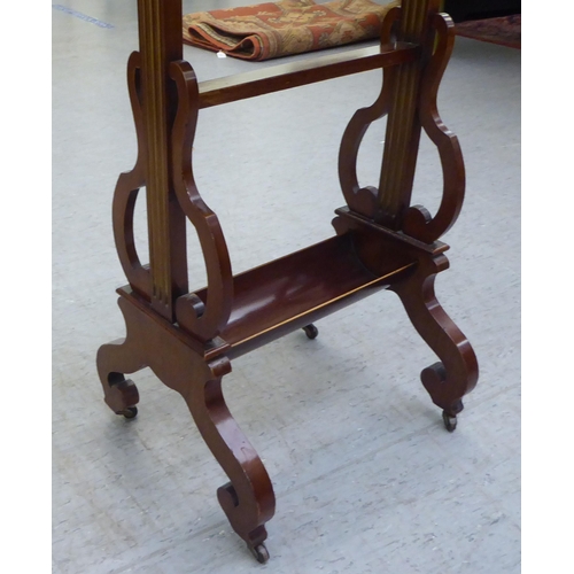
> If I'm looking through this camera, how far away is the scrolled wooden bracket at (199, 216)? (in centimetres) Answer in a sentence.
The camera is separated from the scrolled wooden bracket at (199, 216) by 153.3 centimetres.
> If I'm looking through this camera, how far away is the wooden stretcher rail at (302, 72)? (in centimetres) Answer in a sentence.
The camera is separated from the wooden stretcher rail at (302, 72) by 158.0 centimetres.
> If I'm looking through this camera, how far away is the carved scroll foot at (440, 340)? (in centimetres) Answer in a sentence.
The camera is separated from the carved scroll foot at (440, 340) by 184.8 centimetres.
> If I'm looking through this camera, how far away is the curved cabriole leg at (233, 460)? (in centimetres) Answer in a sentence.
The camera is separated from the curved cabriole leg at (233, 460) by 162.0 centimetres.
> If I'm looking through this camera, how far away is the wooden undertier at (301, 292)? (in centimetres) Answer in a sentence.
The camera is separated from the wooden undertier at (301, 292) by 179.7 centimetres.
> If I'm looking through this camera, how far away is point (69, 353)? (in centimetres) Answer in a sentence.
The camera is separated from point (69, 353) by 203.3 centimetres.
